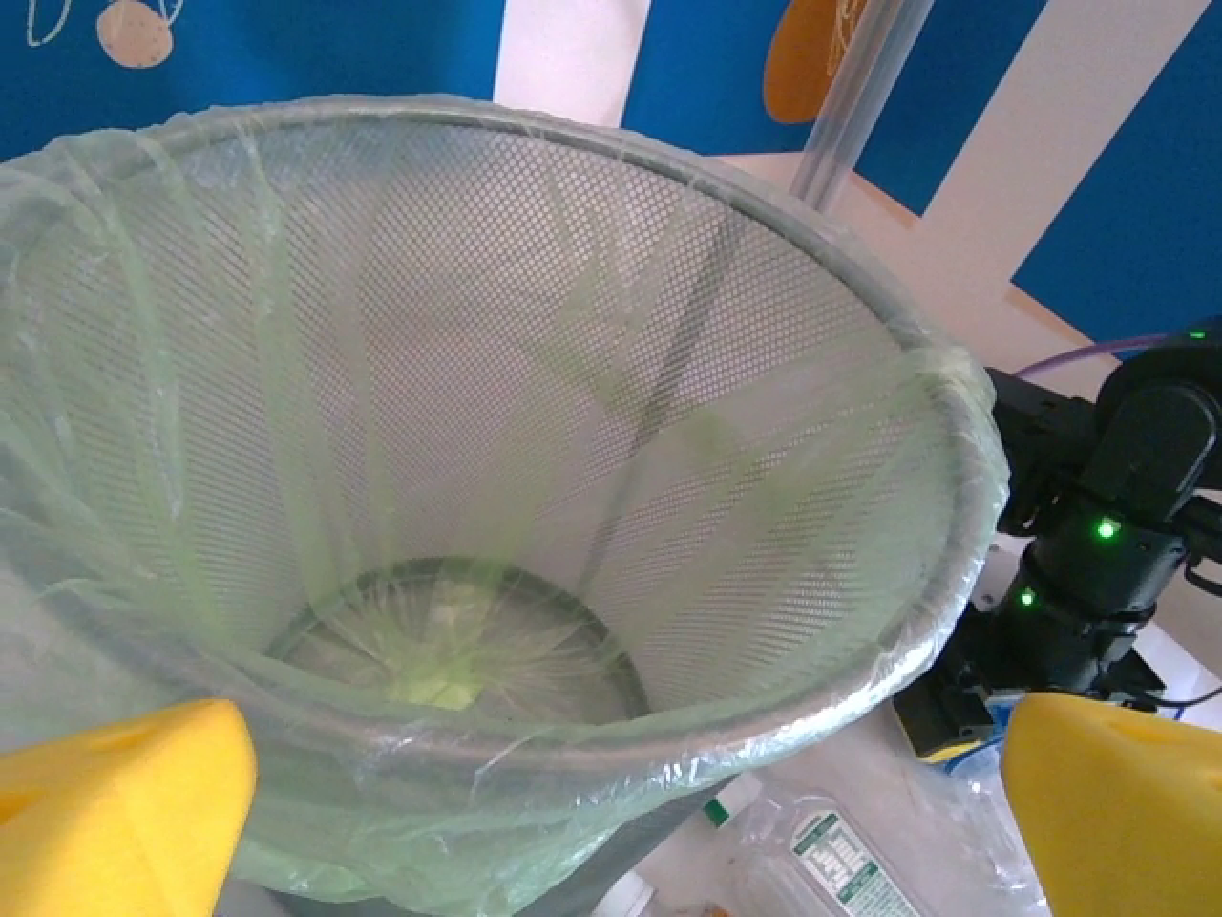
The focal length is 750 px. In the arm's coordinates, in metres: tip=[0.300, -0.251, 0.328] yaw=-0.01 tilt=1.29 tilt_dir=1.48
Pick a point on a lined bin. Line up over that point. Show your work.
Lined bin: at (478, 342)
Going straight down, the gripper lands at: (559, 857)
Offset right in the picture ~ -0.037 m
Offset up in the picture ~ 0.255 m
Picture right, in the arm's axes = (cos(yaw), sin(yaw)) = (cos(-0.01), sin(-0.01)) = (1.000, -0.010)
Picture up, in the arm's axes = (-sin(yaw), cos(yaw)) = (0.010, 1.000)
Move = offset right * picture right + offset up * picture up = -0.037 * (1.000, -0.010) + 0.255 * (0.010, 1.000) = (-0.034, 0.255) m
New position = tip + move = (0.300, -0.251) + (-0.034, 0.255) = (0.266, 0.004) m
Distance to move = sqrt((-0.034)**2 + 0.255**2) = 0.257 m
Already lined up (within 0.02 m)? 0.257 >= 0.02, so no
